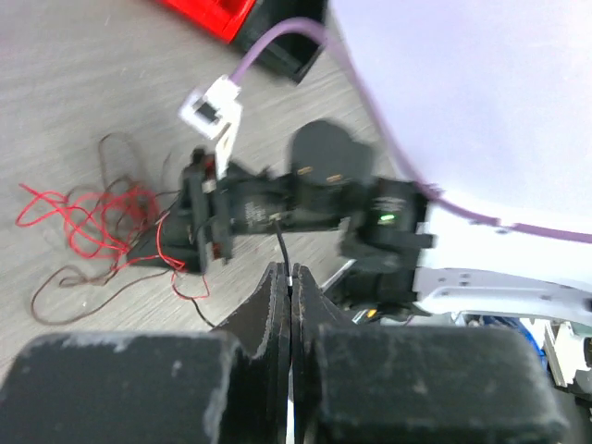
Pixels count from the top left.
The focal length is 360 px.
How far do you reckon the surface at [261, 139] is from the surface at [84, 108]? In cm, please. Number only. 22.9
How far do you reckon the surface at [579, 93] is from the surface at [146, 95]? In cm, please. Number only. 61.9
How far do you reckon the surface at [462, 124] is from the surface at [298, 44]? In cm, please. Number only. 33.8
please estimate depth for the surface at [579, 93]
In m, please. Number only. 0.545
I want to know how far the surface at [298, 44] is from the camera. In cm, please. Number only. 57.8
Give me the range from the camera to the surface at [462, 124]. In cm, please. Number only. 67.4
